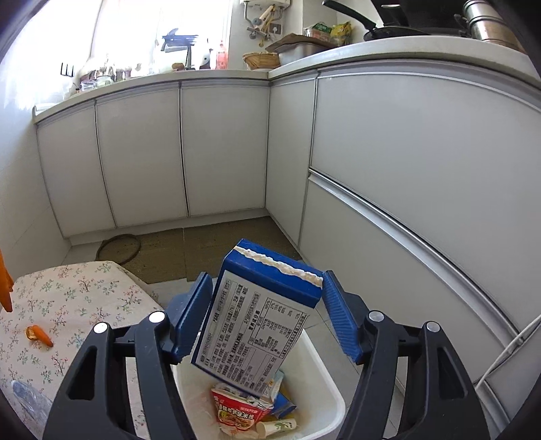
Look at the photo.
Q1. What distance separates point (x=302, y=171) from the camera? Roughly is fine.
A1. Point (x=302, y=171) has a depth from the camera of 70 cm.

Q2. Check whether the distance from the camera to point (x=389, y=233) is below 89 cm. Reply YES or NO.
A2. YES

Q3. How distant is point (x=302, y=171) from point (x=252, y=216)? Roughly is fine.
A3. A string stretched from point (x=252, y=216) to point (x=302, y=171) would measure 51 cm.

